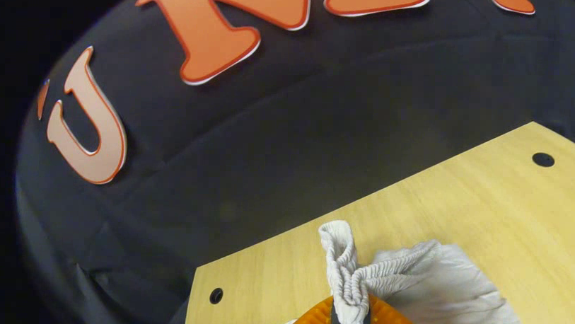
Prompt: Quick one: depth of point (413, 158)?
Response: 0.453 meters

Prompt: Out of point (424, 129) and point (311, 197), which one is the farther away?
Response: Point (311, 197)

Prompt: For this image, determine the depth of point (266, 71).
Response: 0.323 meters

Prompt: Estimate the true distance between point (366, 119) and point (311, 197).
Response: 0.227 meters

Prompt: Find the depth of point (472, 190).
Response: 0.357 meters

